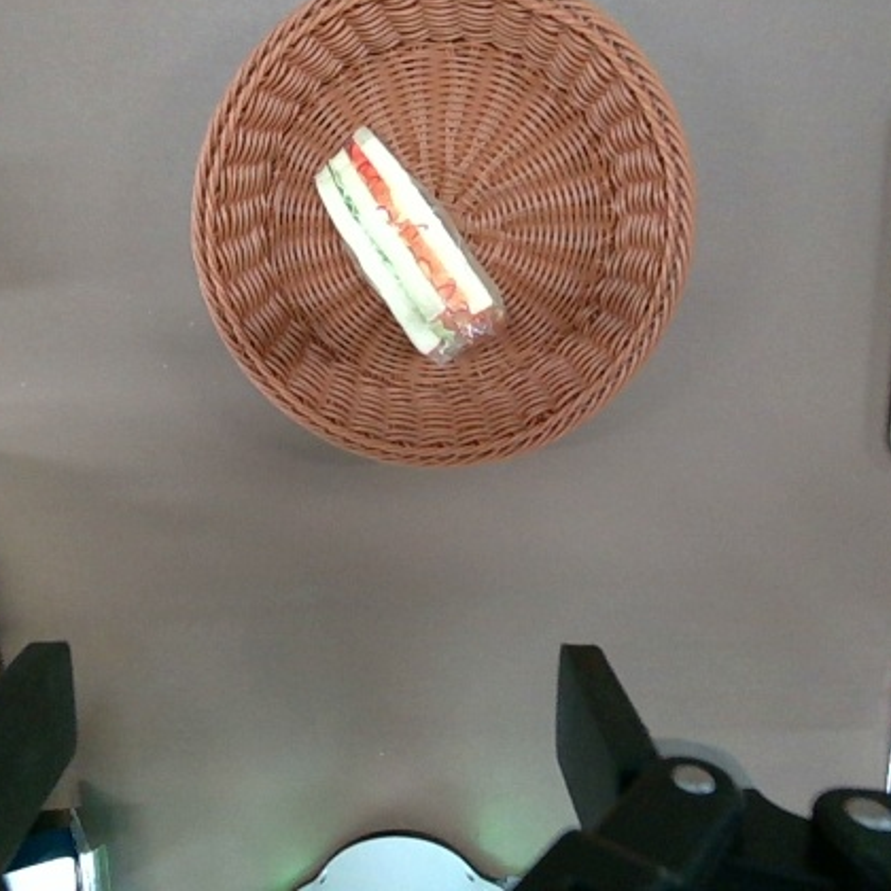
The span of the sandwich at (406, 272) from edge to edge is 5.1 centimeters.
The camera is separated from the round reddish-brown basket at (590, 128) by 49.6 centimeters.
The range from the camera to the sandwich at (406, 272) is 43.4 centimeters.
